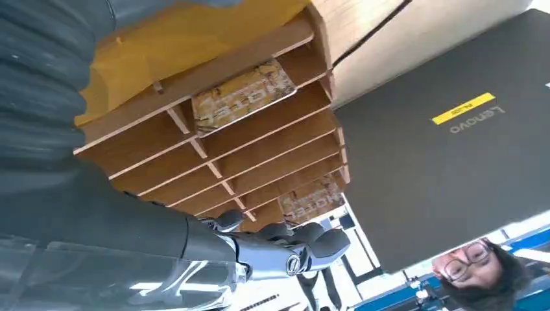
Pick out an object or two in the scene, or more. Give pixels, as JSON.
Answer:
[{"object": "card", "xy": [243, 96]}]

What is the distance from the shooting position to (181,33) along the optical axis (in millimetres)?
167

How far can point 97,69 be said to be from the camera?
168 mm

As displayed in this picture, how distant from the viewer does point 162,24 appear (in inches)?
6.57

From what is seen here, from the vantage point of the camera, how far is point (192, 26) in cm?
16.7

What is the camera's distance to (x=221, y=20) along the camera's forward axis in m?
0.166

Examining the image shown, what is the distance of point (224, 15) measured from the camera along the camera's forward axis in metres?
0.165
